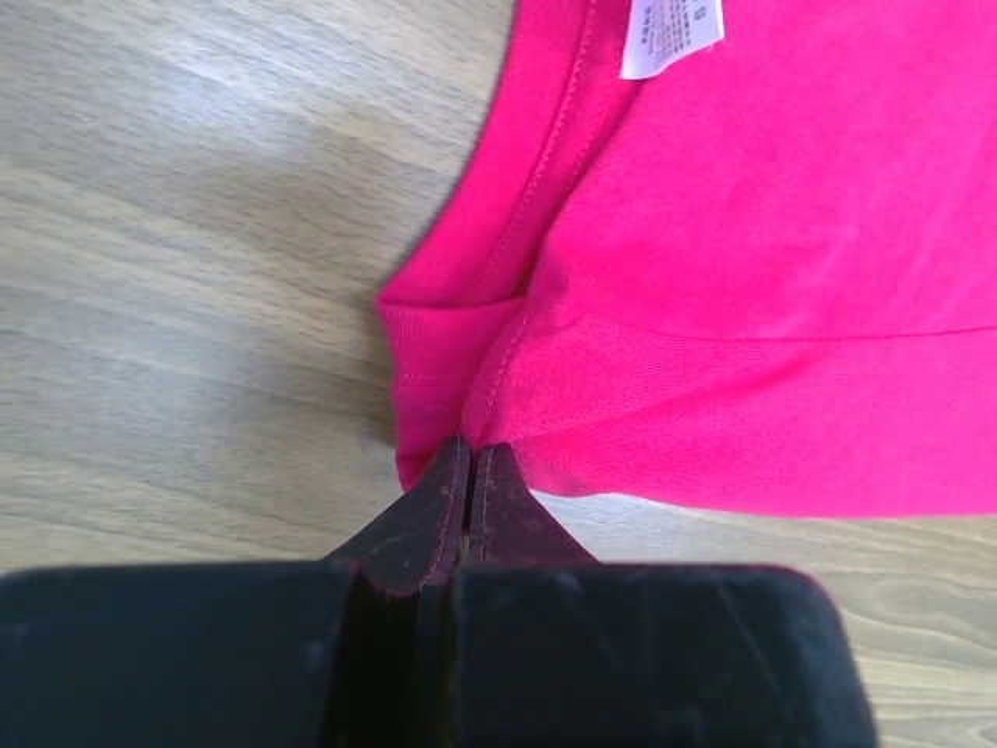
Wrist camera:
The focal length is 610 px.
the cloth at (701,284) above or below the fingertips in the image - Above
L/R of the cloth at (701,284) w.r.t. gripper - Right
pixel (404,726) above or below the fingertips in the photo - Below
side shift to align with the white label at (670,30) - 44mm to the right
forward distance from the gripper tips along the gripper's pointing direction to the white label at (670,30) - 68mm
